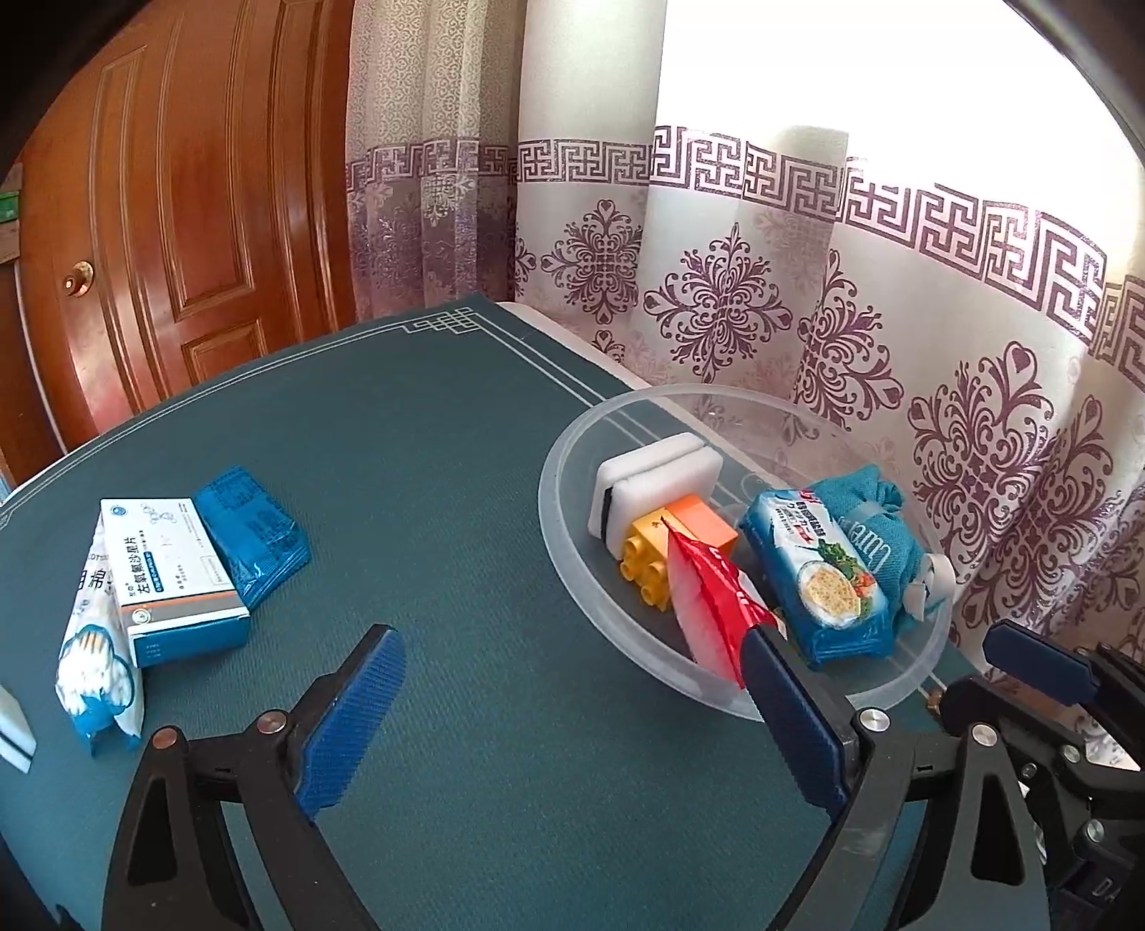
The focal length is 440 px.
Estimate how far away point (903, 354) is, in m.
0.206
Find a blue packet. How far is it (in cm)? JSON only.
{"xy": [260, 544], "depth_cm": 17.2}
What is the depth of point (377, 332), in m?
0.406
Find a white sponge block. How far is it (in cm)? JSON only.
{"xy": [693, 473], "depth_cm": 19.5}
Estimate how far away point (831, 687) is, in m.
0.077
